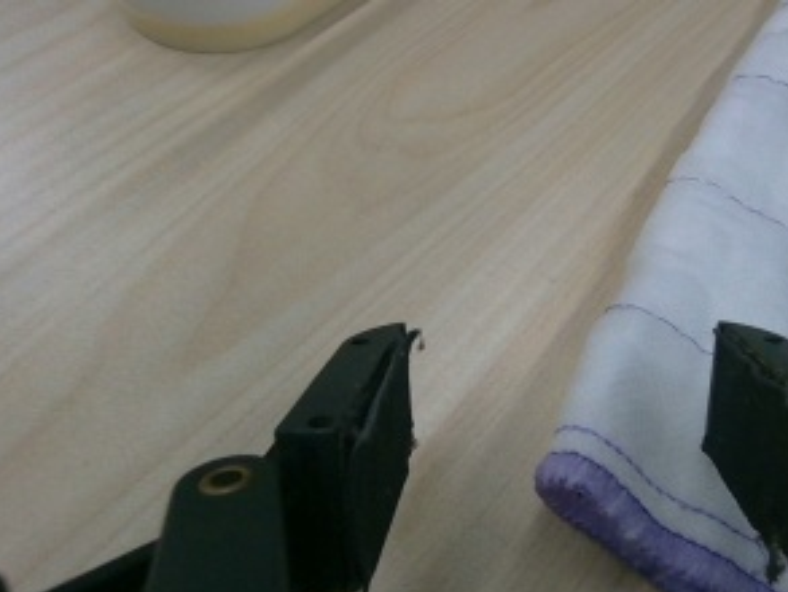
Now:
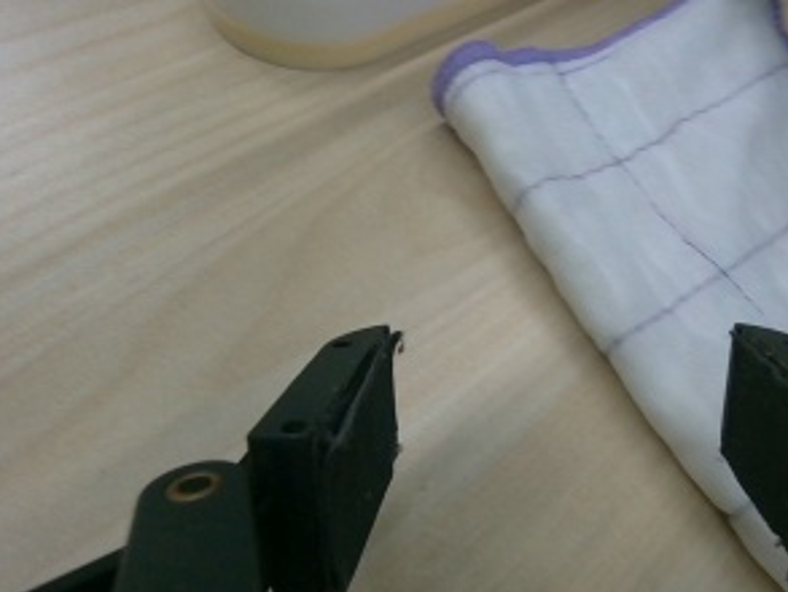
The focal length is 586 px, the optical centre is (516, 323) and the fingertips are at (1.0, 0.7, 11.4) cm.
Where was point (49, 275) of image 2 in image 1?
[6, 290]
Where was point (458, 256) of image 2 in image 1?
[405, 206]
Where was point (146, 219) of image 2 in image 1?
[93, 222]
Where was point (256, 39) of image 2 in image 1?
[174, 29]
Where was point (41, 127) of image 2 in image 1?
out of view
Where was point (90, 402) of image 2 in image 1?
[64, 402]
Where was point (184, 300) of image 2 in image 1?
[141, 292]
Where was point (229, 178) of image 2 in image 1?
[169, 170]
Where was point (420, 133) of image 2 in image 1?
[353, 92]
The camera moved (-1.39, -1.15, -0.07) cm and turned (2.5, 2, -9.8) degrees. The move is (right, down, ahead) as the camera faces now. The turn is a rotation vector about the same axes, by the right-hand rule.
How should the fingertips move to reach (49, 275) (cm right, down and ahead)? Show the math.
In image 1: (6, 290)
Lens distortion: small
With the camera's turn undone = (6, 290) rotated by (-2.5, -2, 9.8) degrees = (-17, 224)
Shift in x = -17 - 49 = -66 px
Pixels from centre = -17 - 516 = -533 px
Depth = (focal length * move right - pixels from centre * move ahead) / shift = (586 * (-1.39) - (-533) * (-0.07)) / (-66) = (-814.54 - 37.31) / (-66) = -851.85 / (-66) = 12.9 cm
Right of the camera = (x - centre x) * depth / focal length = (49 - 516) * 12.9 / 586 = -10.3 cm
Down from the camera = (y - centre y) * depth / focal length = (275 - 323) * 12.9 / 586 = -1.1 cm
Offset = (right, down, depth) - fingertips = (-10.3, -1.1, 12.9) - (1.0, 0.7, 11.4) = (-11.3, -1.8, 1.5) cm
Would the fingertips close on that exact spot? no
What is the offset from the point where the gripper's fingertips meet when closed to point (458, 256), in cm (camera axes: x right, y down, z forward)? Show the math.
In image 1: (405, 206)
Lens distortion: small
With the camera's turn undone = (405, 206) rotated by (-2.5, -2, 9.8) degrees = (404, 213)
Shift in x = 404 - 458 = -54 px
Pixels from centre = 404 - 516 = -112 px
Depth = (focal length * move right - pixels from centre * move ahead) / shift = (586 * (-1.39) - (-112) * (-0.07)) / (-54) = (-814.54 - 7.84) / (-54) = -822.38 / (-54) = 15.2 cm
Right of the camera = (x - centre x) * depth / focal length = (458 - 516) * 15.2 / 586 = -1.5 cm
Down from the camera = (y - centre y) * depth / focal length = (256 - 323) * 15.2 / 586 = -1.7 cm
Offset = (right, down, depth) - fingertips = (-1.5, -1.7, 15.2) - (1.0, 0.7, 11.4) = (-2.5, -2.4, 3.8) cm
Would the fingertips close on that exact spot? no
